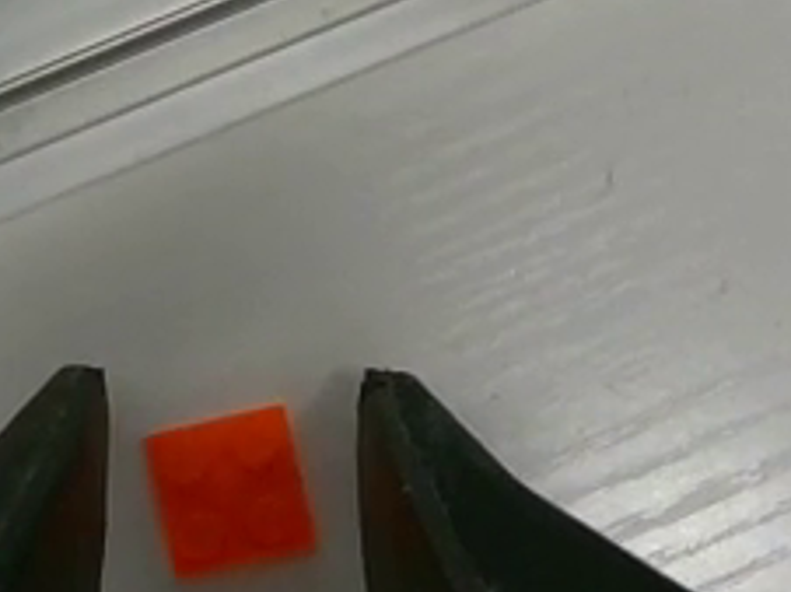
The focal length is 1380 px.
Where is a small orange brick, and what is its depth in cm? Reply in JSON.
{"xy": [225, 474], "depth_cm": 15.1}
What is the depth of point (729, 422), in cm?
15.0
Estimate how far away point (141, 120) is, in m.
0.182
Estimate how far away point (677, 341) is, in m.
0.153
